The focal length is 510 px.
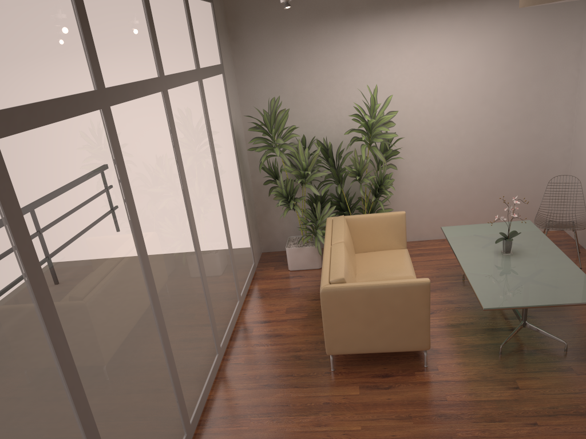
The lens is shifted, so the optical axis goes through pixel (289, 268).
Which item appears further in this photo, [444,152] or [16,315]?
[444,152]

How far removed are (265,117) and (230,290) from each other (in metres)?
1.92

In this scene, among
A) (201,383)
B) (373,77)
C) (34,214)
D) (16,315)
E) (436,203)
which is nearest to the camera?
(16,315)

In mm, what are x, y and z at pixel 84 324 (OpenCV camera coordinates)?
(-979, 271, 2420)

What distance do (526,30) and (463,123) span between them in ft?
3.77

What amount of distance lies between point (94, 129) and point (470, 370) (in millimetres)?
3291

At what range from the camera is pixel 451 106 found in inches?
237

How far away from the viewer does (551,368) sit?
4.02 meters

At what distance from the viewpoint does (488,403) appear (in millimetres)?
3739

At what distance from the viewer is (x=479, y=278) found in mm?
4363

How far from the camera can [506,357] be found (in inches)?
166

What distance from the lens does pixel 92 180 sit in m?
2.59

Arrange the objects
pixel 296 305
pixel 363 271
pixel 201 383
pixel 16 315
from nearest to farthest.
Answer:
pixel 16 315, pixel 201 383, pixel 363 271, pixel 296 305

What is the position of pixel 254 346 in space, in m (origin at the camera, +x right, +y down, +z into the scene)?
(-0.33, 0.75, 4.84)

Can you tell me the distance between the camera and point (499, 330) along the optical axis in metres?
4.59

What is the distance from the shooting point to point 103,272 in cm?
263

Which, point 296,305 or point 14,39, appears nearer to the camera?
point 14,39

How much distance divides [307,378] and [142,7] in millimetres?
3055

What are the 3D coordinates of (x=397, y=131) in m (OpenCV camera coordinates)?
(1.33, -1.69, 6.20)

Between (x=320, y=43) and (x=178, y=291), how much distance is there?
374 centimetres

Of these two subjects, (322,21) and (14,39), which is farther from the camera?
(322,21)

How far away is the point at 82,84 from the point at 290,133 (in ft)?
11.3

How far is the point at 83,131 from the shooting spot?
8.30ft
